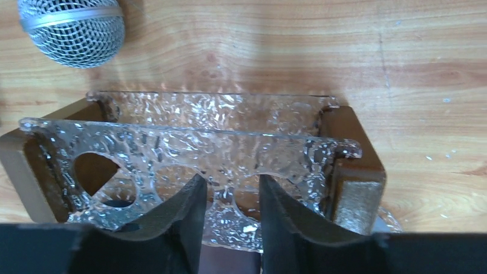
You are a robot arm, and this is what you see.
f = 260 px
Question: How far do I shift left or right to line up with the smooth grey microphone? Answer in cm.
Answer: Just about 7.9 cm to the left.

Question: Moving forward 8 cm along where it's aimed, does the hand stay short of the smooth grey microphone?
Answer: nope

